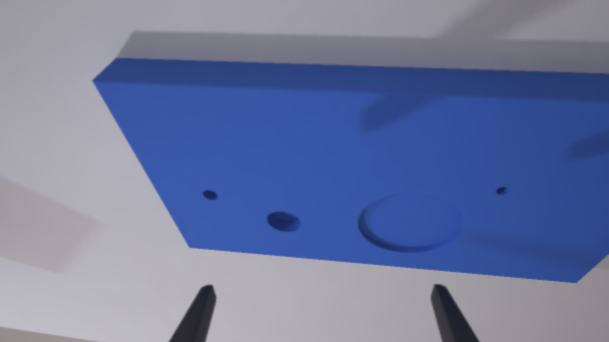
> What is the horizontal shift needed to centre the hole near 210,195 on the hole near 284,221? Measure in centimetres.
3.7
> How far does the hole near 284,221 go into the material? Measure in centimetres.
0.7
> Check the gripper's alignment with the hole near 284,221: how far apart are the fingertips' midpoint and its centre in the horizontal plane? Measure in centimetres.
3.9
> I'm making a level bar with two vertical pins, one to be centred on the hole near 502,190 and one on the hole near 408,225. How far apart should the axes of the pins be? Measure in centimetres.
4.2
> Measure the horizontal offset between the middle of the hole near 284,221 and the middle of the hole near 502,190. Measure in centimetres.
9.6
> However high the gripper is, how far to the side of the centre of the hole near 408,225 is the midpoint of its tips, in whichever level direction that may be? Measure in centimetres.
4.2
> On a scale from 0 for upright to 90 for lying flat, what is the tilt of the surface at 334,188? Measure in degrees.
90
